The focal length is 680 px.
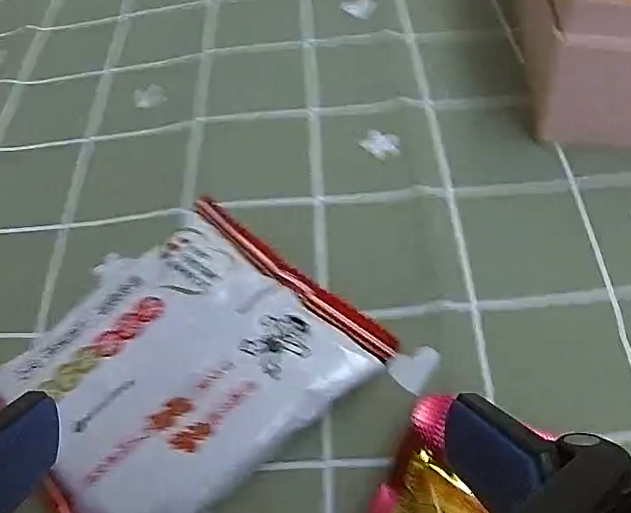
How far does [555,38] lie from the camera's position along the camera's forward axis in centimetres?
22.1

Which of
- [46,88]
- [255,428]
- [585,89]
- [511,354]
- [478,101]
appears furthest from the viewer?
[46,88]

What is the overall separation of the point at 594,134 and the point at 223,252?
0.15 meters

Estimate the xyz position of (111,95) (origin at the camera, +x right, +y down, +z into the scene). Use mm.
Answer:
(-94, -75, 299)

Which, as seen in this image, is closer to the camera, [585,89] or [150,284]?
[150,284]

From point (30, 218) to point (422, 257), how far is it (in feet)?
0.50

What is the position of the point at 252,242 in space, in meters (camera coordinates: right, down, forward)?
(-0.020, -0.004, 0.221)

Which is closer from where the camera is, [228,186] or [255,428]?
[255,428]

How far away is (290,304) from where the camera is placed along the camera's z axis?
0.650ft

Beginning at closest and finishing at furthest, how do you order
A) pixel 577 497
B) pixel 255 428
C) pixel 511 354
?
pixel 577 497 < pixel 255 428 < pixel 511 354

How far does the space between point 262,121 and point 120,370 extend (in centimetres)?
13.0

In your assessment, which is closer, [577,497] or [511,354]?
[577,497]

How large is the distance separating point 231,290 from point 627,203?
0.15 m

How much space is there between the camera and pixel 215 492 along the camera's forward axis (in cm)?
17.1

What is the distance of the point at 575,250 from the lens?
224 mm

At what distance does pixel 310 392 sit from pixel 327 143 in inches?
4.59

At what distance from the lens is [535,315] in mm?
210

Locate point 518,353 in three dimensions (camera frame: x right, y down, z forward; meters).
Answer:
(0.063, 0.030, 0.202)

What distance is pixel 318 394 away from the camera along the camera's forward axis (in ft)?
0.60

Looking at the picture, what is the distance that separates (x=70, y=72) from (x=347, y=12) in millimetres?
143

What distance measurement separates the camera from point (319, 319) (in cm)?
19.5

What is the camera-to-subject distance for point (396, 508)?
0.17 metres

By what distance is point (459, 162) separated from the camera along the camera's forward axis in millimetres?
253
